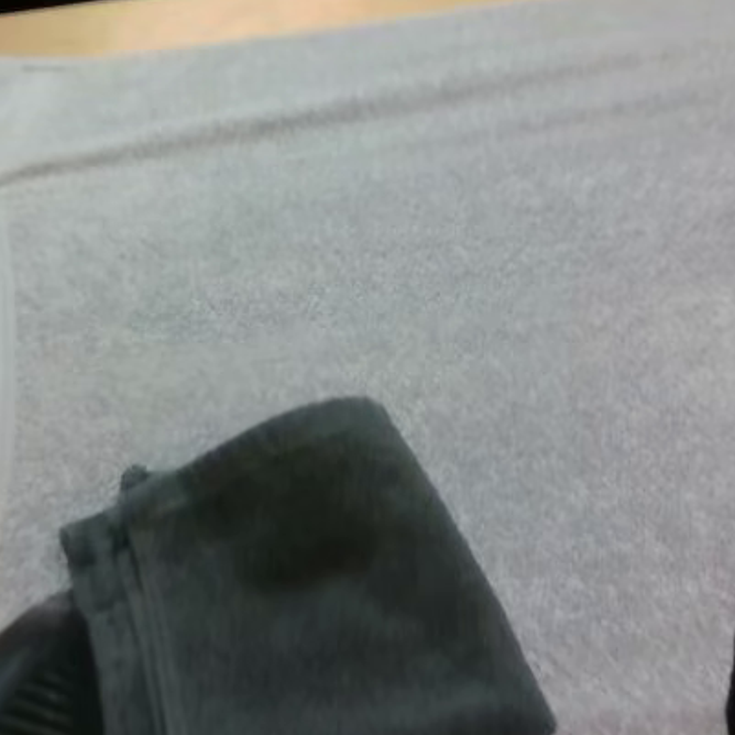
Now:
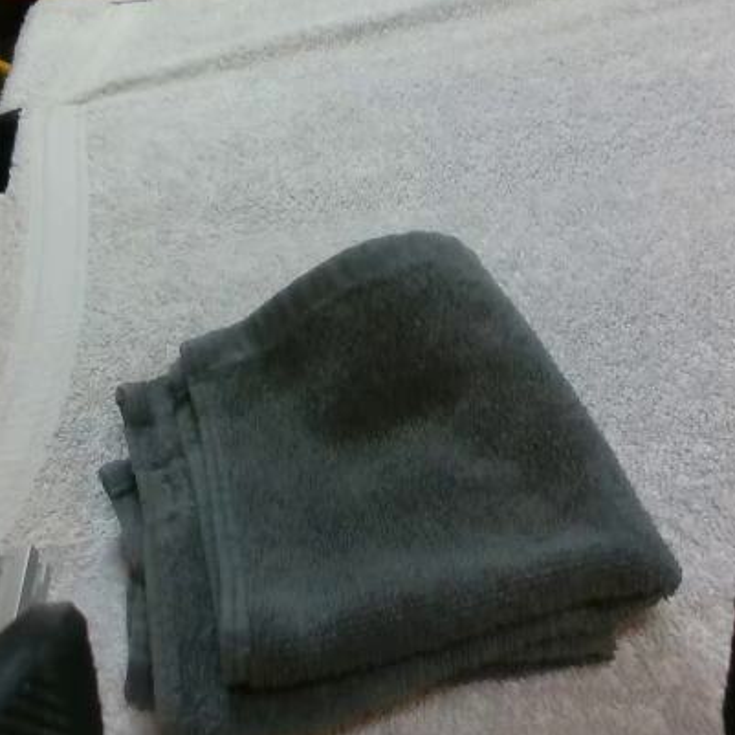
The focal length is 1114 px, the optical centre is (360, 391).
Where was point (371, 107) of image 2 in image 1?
[284, 212]
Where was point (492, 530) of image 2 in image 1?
[400, 686]
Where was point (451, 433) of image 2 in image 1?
[366, 591]
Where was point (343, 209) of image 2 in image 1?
[260, 323]
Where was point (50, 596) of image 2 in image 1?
hidden
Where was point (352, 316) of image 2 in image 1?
[279, 478]
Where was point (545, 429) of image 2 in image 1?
[446, 592]
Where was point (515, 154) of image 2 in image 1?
[418, 274]
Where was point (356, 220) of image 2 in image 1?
[273, 335]
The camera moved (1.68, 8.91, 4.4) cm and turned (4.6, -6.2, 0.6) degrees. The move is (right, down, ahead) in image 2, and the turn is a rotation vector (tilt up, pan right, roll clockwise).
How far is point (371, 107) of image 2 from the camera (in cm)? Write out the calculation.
In image 1: (284, 212)
Lens distortion: small
Corrected for the turn = (284, 212) rotated by (-4.6, 6.2, -0.6) degrees = (404, 303)
Disparity in y = 303 - 107 = 196 px
Pixels from centre = 303 - 391 = -88 px
Depth = (focal length * move down - pixels from centre * move ahead) / disparity = (1114 * 8.91 - (-88) * 4.4) / 196 = (9925.74 - (-387.2)) / 196 = 10312.94 / 196 = 52.6 cm
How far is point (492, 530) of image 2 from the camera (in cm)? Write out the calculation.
In image 1: (400, 686)
Lens distortion: small
Corrected for the turn = (400, 686) rotated by (-4.6, 6.2, -0.6) degrees = (528, 787)
Disparity in y = 787 - 530 = 257 px
Pixels from centre = 787 - 391 = 396 px
Depth = (focal length * move down - pixels from centre * move ahead) / disparity = (1114 * 8.91 - 396 * 4.4) / 257 = (9925.74 - 1742.4) / 257 = 8183.34 / 257 = 31.8 cm
